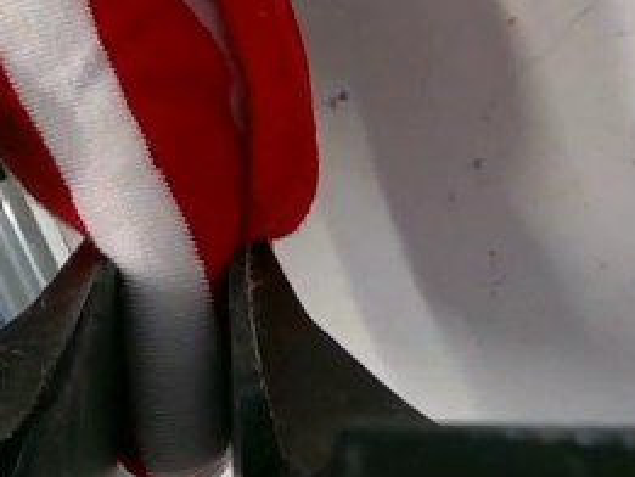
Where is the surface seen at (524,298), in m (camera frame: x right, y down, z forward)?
(0.034, 0.010, 0.168)

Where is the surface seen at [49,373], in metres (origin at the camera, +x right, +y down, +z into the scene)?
(-0.025, 0.013, 0.089)

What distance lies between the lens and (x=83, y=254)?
4.85 inches

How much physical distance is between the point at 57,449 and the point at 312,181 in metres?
0.07

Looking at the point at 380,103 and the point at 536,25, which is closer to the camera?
the point at 536,25

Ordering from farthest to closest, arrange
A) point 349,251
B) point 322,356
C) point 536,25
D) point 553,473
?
1. point 349,251
2. point 536,25
3. point 322,356
4. point 553,473

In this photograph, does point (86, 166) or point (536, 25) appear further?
point (536, 25)

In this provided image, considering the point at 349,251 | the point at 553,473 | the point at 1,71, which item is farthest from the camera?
the point at 349,251

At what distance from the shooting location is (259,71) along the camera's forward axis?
0.12m

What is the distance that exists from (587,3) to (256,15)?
0.155ft

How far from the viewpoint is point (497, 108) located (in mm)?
155

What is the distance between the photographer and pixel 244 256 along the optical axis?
0.420 feet

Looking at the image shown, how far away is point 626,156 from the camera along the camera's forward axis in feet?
0.46

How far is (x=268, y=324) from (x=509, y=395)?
8.7cm

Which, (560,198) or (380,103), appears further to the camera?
(380,103)

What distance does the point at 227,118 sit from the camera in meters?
0.12

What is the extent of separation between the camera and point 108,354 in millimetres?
94

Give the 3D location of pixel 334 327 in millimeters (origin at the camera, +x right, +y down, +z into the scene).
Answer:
(3, 19, 215)

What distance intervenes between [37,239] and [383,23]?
0.21 meters

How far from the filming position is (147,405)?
0.328ft

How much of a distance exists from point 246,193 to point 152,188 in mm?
15

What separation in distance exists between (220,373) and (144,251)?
3.3cm

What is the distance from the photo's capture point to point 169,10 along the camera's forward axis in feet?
0.39
